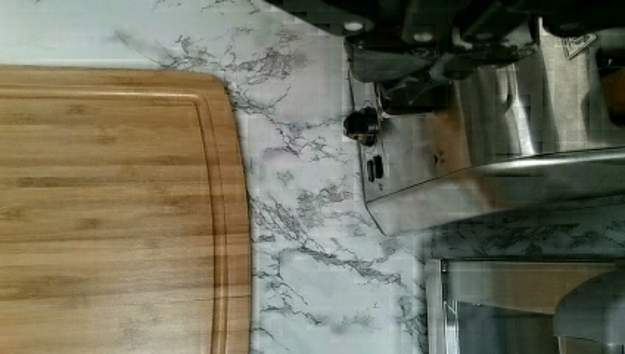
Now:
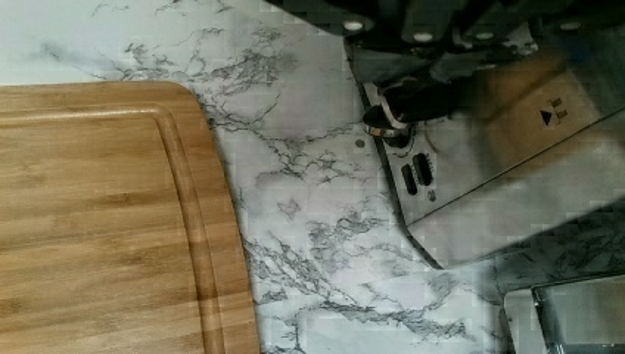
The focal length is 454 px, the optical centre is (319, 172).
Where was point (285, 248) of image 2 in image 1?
[278, 206]
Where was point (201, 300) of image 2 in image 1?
[215, 234]
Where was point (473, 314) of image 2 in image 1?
[409, 270]
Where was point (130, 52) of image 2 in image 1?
[179, 43]
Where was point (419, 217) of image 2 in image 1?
[372, 199]
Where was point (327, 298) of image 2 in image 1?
[304, 245]
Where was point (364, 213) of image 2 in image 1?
[341, 187]
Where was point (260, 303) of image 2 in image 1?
[255, 241]
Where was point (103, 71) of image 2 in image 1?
[159, 56]
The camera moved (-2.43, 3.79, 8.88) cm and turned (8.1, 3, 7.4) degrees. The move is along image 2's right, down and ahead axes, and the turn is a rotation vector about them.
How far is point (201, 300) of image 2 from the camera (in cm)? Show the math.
In image 1: (215, 234)
Lens distortion: small
With the camera's turn undone = (215, 234) rotated by (-8.1, -3, -7.4) degrees = (199, 318)
Shift in y = 318 - 300 = 18 px
Pixels from centre = 318 - 172 = 146 px
Depth = (focal length * move down - pixels from centre * move ahead) / shift = (454 * 3.79 - 146 * 8.88) / 18 = (1720.66 - 1296.48) / 18 = 424.18 / 18 = 23.6 cm
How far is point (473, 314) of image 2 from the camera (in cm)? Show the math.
In image 1: (409, 270)
Lens distortion: small
With the camera's turn undone = (409, 270) rotated by (-8.1, -3, -7.4) degrees = (404, 327)
Shift in x = 404 - 473 = -69 px
Pixels from centre = 404 - 319 = 85 px
Depth = (focal length * move right - pixels from centre * move ahead) / shift = (454 * (-2.43) - 85 * 8.88) / (-69) = (-1103.22 - 754.8) / (-69) = -1858.02 / (-69) = 26.9 cm
